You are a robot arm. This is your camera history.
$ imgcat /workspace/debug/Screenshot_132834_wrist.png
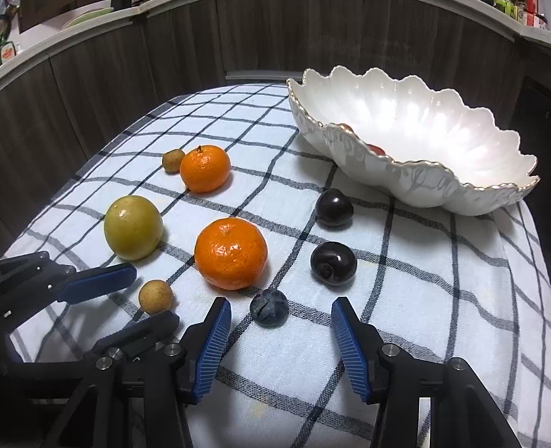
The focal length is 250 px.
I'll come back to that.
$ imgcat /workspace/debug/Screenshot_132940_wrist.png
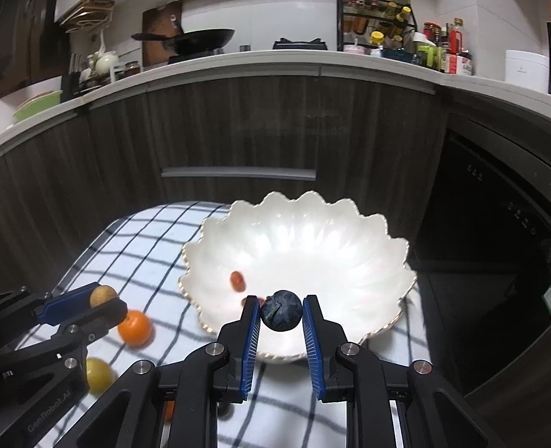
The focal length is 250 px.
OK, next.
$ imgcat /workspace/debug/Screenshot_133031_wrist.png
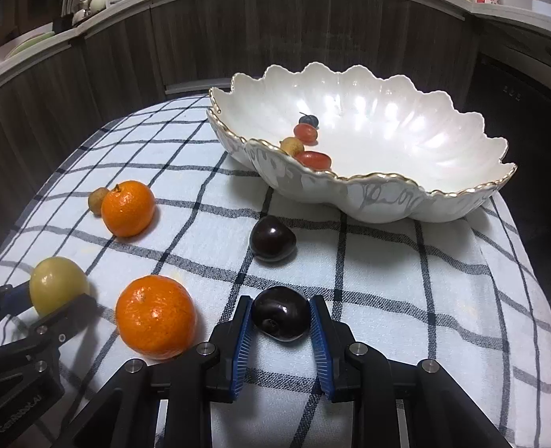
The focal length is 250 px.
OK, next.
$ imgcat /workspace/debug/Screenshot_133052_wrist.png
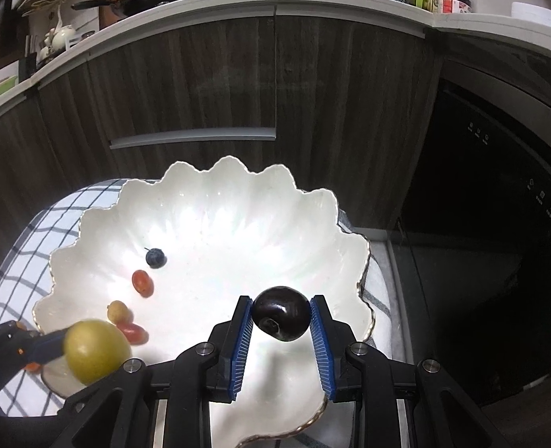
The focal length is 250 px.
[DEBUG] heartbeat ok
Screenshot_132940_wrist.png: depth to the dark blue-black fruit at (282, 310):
11.3 centimeters
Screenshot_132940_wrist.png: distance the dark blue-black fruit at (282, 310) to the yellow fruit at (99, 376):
23.2 centimeters
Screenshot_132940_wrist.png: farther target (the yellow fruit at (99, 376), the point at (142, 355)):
the point at (142, 355)
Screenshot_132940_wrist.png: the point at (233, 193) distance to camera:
88.6 centimeters
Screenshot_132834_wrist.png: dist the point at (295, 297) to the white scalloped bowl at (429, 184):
10.9 centimeters
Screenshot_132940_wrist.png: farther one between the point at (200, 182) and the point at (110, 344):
the point at (200, 182)
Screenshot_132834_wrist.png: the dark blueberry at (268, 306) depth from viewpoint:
12.8 centimeters
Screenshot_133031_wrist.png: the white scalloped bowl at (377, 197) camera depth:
10.9 centimeters
